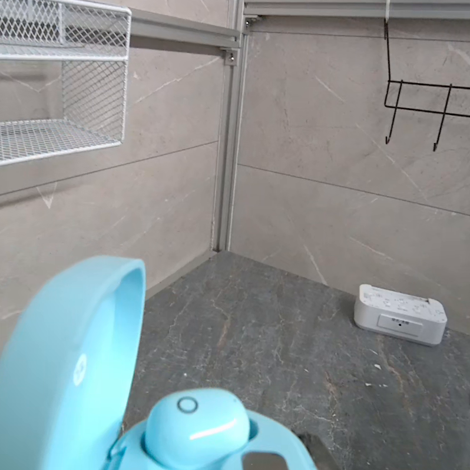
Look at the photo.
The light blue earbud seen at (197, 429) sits 8.2 centimeters from the camera.
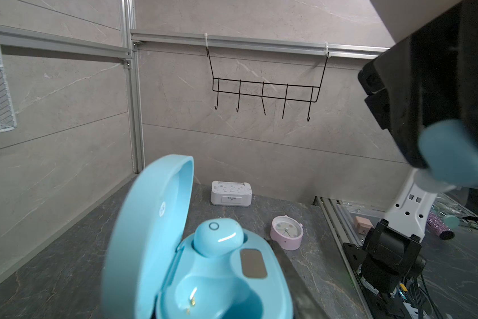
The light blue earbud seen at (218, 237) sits 8.0 centimeters from the camera.
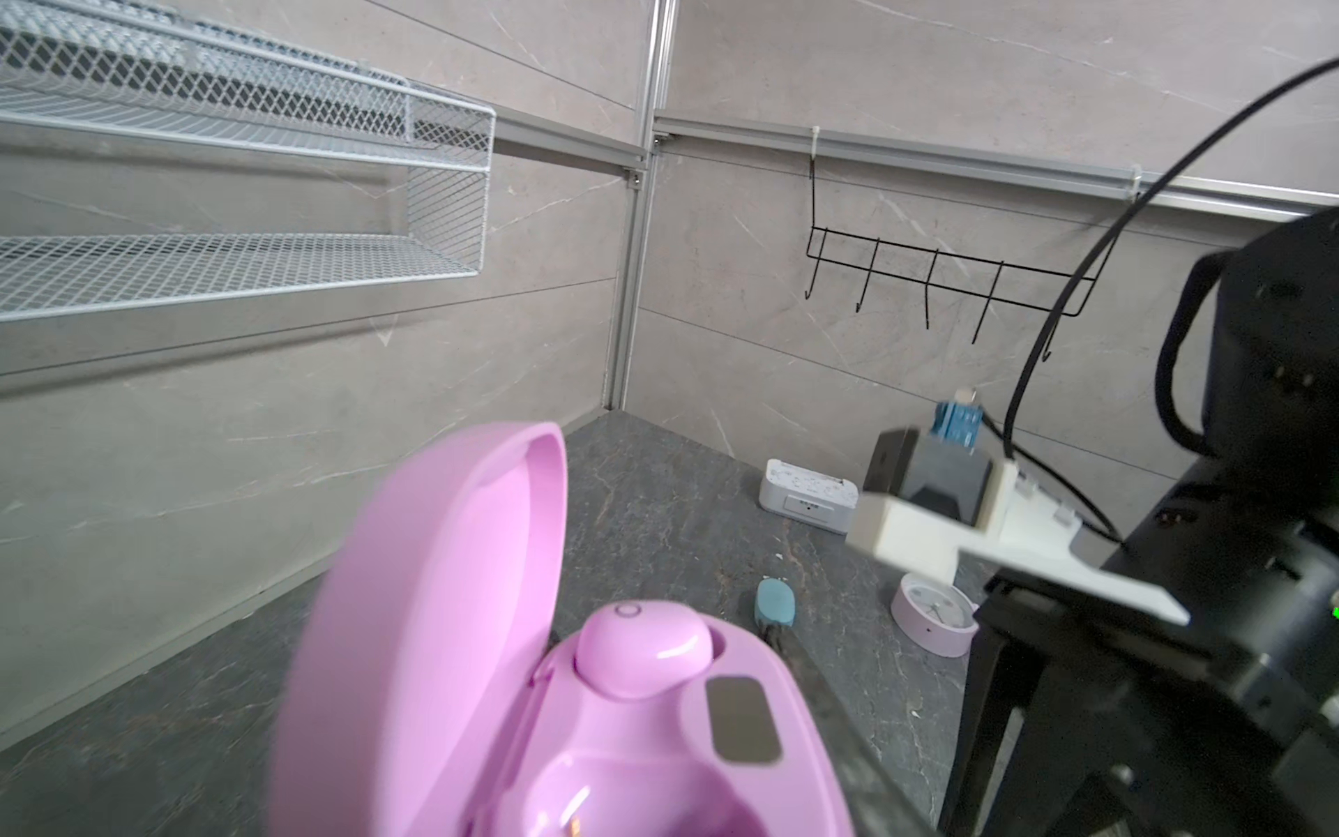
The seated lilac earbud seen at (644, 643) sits 7.1 centimeters from the camera.
